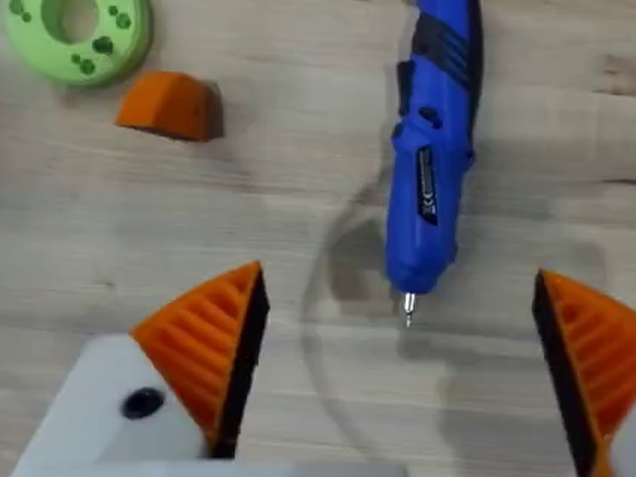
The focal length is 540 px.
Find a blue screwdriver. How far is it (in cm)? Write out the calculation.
Position in the image: (440, 73)
Opposite edges: (395, 160), (471, 165)
Apparent size = √((471 - 395)² + (165 - 160)²) = 76 px
Real size ≈ 5.0 cm
Distance from the camera = focal length · real size / apparent size = 540 · 5.0 / 76 = 35.5 cm
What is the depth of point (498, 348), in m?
0.40
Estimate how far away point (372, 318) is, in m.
0.40
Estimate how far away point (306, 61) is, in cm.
37.3
